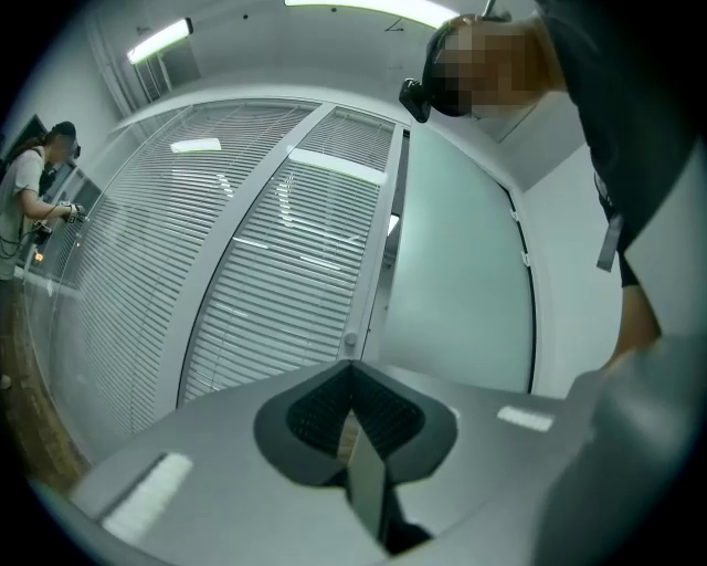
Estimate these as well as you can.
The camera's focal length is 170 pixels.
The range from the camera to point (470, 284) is 51.3 cm.
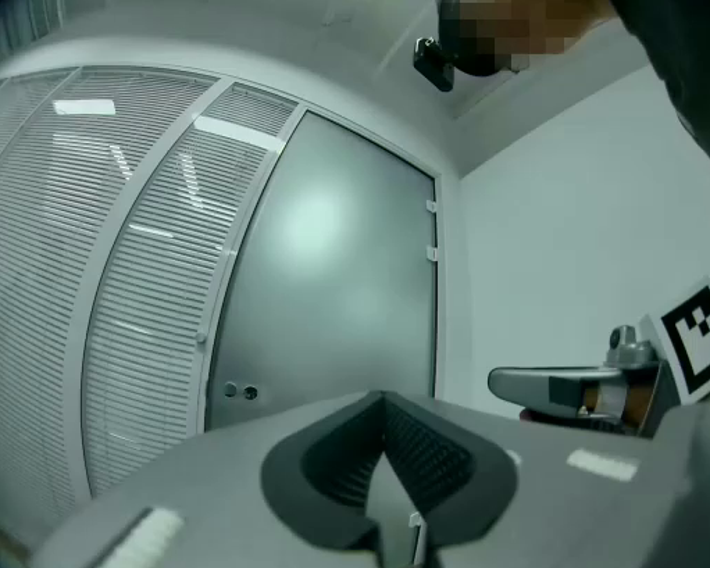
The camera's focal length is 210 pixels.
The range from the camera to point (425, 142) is 111.9 cm.
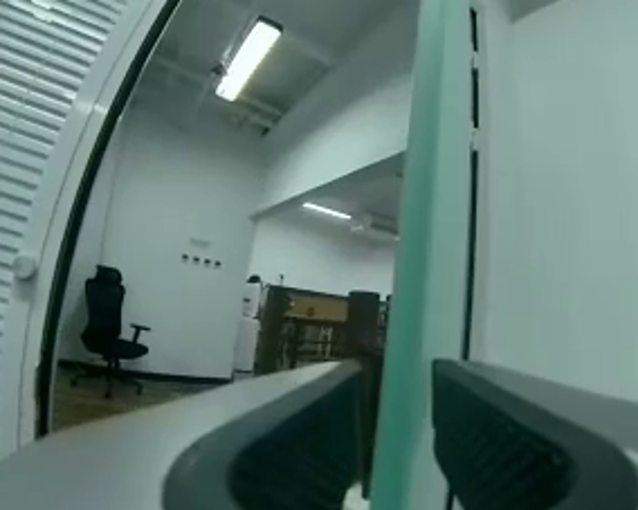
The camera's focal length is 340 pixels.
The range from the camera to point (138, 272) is 324.3 cm.
